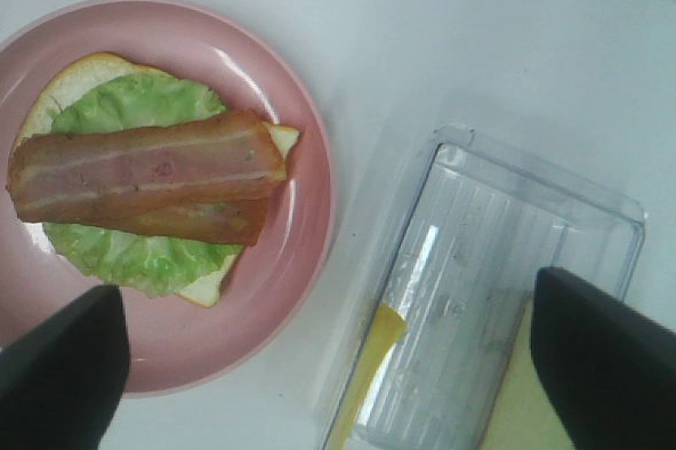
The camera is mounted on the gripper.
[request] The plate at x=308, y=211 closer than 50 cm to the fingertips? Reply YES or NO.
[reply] YES
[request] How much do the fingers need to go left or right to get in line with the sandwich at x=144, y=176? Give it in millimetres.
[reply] 87 mm to the left
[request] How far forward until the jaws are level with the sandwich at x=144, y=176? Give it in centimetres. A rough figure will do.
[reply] 17 cm
